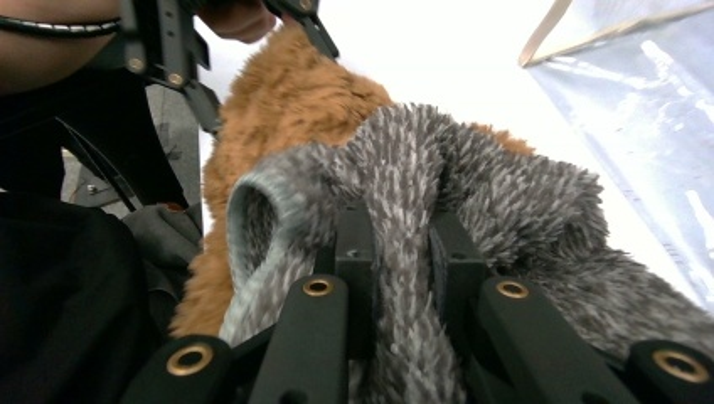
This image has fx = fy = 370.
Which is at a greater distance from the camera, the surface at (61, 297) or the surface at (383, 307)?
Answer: The surface at (61, 297)
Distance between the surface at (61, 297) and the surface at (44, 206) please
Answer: 120mm
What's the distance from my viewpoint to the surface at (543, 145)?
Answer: 272mm
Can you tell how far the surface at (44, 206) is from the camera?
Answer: 352mm
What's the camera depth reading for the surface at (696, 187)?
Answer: 230mm
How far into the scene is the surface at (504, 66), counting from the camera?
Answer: 329mm
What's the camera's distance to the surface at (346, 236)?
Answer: 82mm
